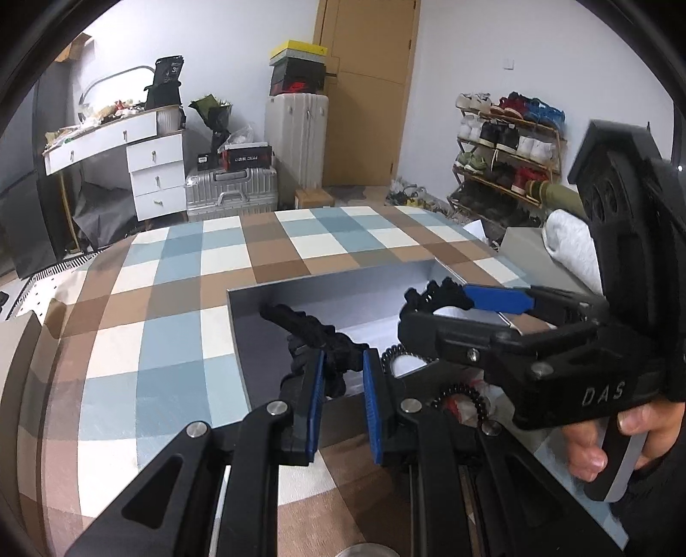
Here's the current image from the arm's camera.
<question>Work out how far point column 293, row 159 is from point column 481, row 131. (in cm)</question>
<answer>Looks like 108.6 centimetres.</answer>
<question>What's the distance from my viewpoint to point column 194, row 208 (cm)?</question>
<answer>I'd estimate 108.9 centimetres.</answer>
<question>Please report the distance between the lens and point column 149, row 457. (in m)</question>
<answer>Point column 149, row 457 sits about 0.113 metres away.</answer>
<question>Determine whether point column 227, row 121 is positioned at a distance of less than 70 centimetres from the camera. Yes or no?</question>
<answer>No</answer>
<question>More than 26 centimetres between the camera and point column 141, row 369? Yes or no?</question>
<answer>No</answer>
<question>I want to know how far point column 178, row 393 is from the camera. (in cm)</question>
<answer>I'd say 15.9 centimetres.</answer>
